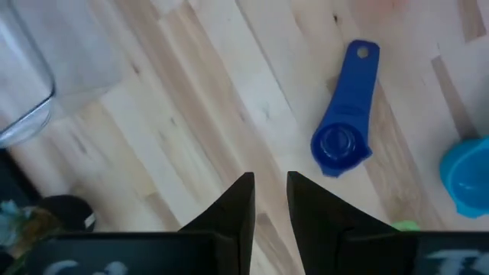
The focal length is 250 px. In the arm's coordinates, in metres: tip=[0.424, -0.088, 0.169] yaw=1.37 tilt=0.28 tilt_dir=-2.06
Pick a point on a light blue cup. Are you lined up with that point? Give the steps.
Light blue cup: pixel (464, 166)
Going straight down, the gripper lands at: (299, 116)
Error right in the image ~ 0.149 m
Error up in the image ~ -0.035 m
Image right, in the arm's axes = (cos(yaw), sin(yaw)) = (cos(1.37), sin(1.37)) = (0.199, 0.980)
Image up, in the arm's axes = (-sin(yaw), cos(yaw)) = (-0.980, 0.199)
Move = error right * image right + error up * image up = 0.149 * (0.199, 0.980) + (-0.035) * (-0.980, 0.199) = (0.064, 0.139) m
Target = tip + move = (0.424, -0.088) + (0.064, 0.139) = (0.488, 0.051) m
Length of the move = sqrt(0.064**2 + 0.139**2) = 0.153 m
Lined up (within 0.02 m)? 0.153 >= 0.02, so no
